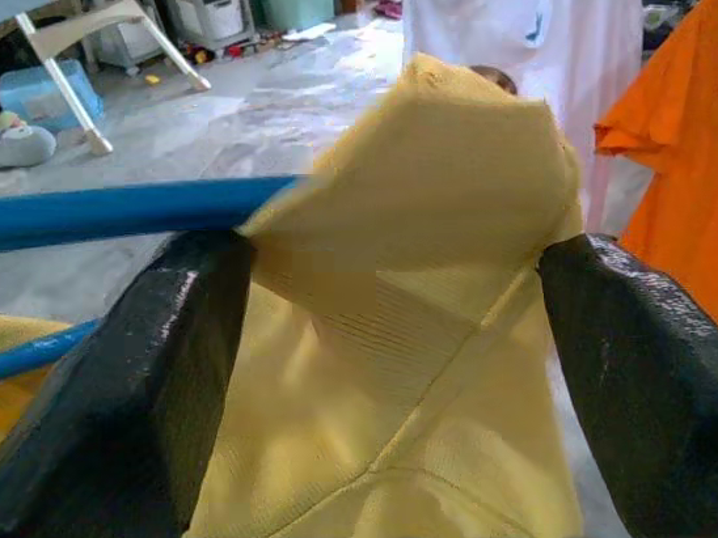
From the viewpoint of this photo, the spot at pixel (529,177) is 89 mm away.
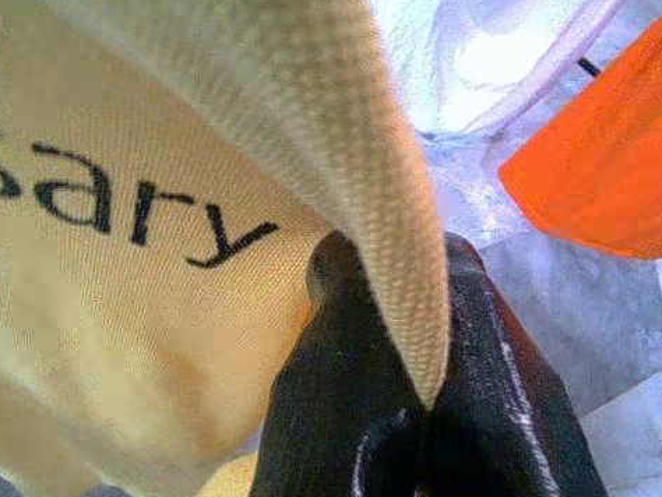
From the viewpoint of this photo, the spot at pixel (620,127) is 645 mm away.
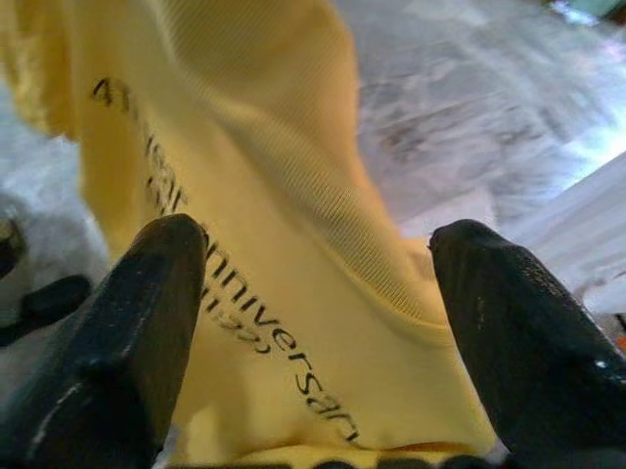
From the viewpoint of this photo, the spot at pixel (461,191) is 1138 mm away.
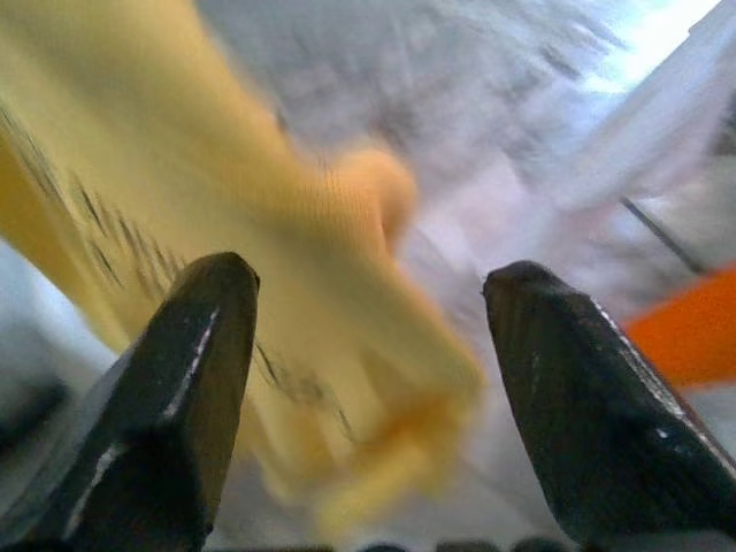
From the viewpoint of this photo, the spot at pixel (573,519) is 67 mm away.
